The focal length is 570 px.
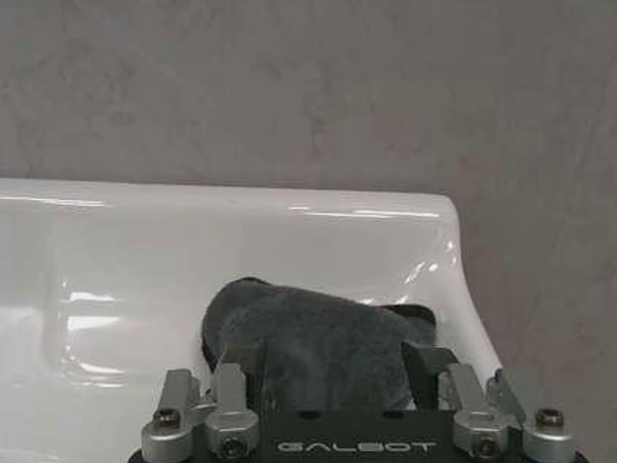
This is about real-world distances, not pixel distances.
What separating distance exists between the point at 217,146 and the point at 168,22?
0.07 meters

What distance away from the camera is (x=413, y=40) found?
27.7 centimetres

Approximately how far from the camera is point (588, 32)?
28.3 centimetres

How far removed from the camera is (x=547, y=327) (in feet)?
1.24

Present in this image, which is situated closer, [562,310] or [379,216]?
[379,216]

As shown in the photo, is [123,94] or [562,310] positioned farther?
[562,310]

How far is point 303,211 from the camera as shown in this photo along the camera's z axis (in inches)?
11.65

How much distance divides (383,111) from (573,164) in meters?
0.12

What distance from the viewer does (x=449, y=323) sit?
0.27 meters

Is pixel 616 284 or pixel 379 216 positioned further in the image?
pixel 616 284

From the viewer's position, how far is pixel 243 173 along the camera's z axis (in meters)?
0.31

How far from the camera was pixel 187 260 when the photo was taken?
0.29 meters

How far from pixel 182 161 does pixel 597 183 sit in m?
0.23

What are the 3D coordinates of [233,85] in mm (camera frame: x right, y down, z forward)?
(-37, -72, 281)

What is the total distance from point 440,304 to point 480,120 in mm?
102

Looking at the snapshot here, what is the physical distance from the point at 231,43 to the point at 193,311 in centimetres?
13.7

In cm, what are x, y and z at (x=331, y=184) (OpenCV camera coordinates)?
(1.2, -2.6, 31.3)

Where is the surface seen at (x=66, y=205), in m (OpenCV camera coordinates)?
(-0.122, -0.013, 0.287)

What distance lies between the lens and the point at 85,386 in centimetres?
26.9

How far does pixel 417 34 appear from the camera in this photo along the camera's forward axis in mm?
276

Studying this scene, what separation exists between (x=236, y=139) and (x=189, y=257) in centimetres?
6.6
